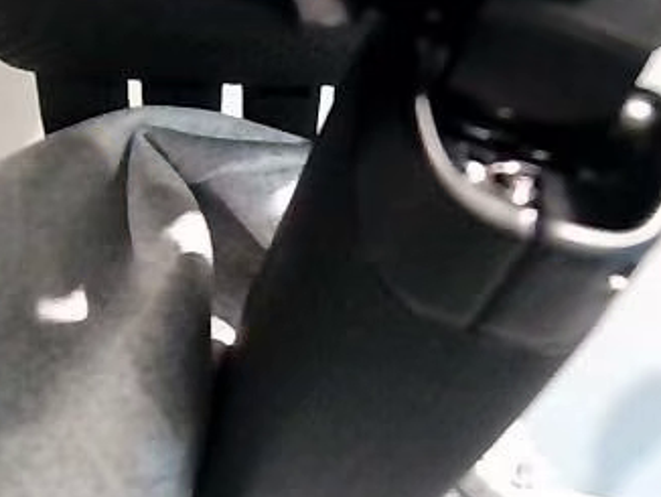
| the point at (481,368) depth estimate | 2.6 inches. |
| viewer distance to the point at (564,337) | 2.5 inches. |
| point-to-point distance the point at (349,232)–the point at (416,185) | 0.4 inches. |
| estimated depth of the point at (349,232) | 2.4 inches. |
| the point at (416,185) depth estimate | 2.2 inches. |
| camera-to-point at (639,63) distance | 2.3 inches. |
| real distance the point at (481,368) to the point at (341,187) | 1.0 inches. |
